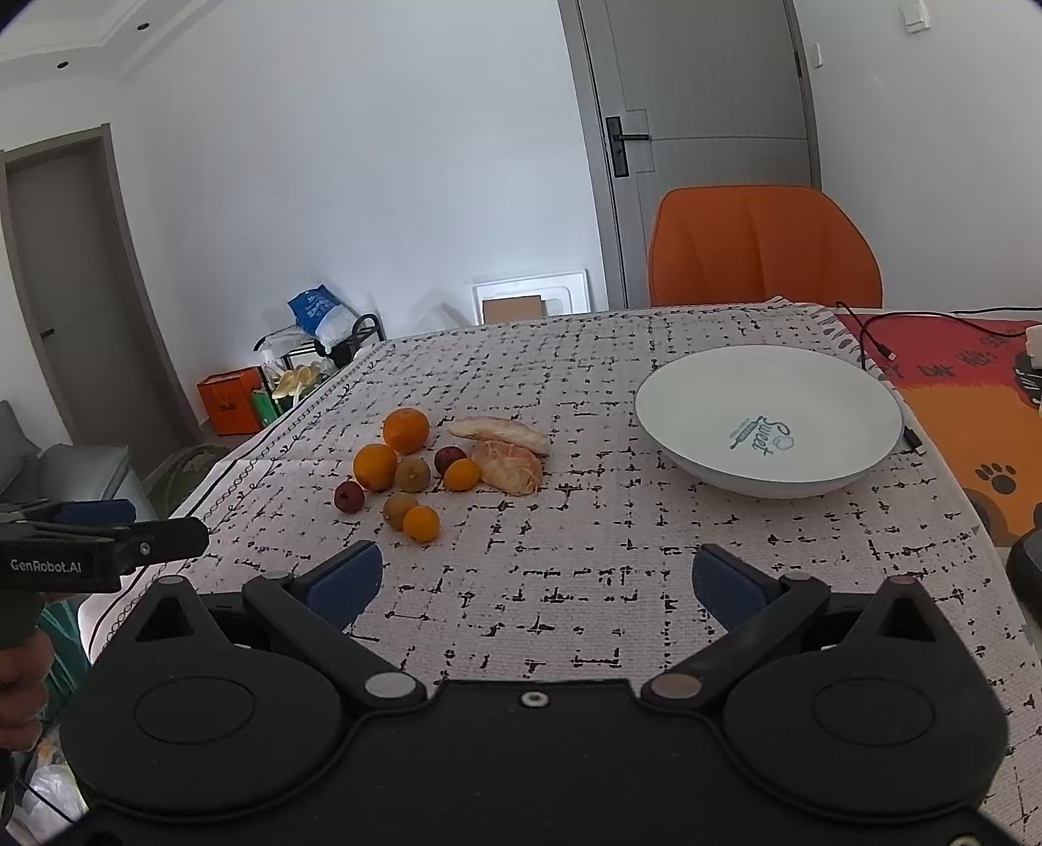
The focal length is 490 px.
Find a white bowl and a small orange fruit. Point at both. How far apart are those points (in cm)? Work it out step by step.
White bowl: at (757, 421), depth: about 36.4 cm
Small orange fruit: at (374, 462), depth: about 36.7 cm
Difference across the image: about 30.7 cm
Depth difference = 36.7 - 36.4 = 0.3 cm
Total distance = sqrt(difference across the image^2 + depth difference^2) = sqrt(30.7^2 + 0.3^2) = 30.7 cm
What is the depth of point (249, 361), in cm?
230.4
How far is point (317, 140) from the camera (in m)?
1.679
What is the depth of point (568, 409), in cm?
43.9
